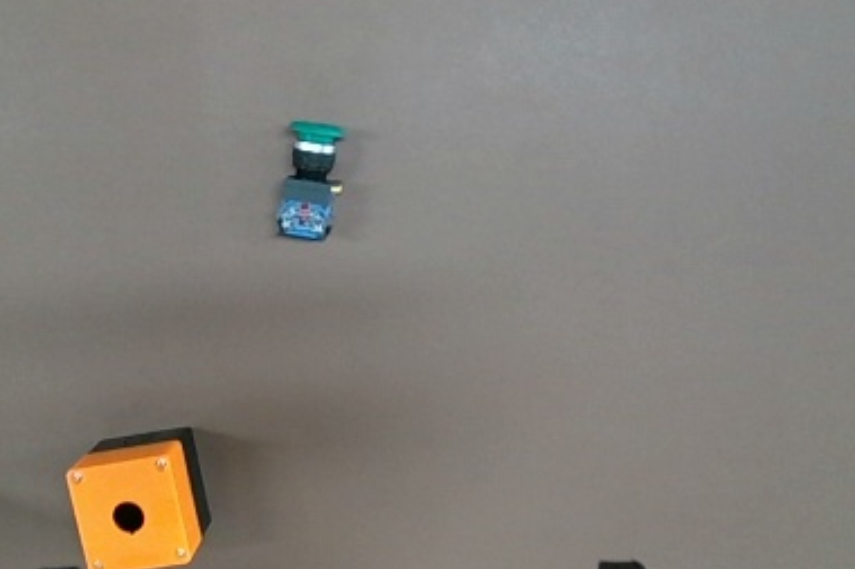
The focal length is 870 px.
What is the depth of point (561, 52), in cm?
60.1
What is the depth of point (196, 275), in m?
0.628
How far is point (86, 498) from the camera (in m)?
0.587
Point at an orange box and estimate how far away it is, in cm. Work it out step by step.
Location: (136, 489)
Endpoints: (74, 514), (203, 492)
Size in pixels = √((203 − 74)² + (514 − 492)²) = 131 px
Physical size ≈ 8.7 cm
Depth = focal length × physical size ÷ size in pixels = 870 × 8.7 ÷ 131 = 57.8 cm
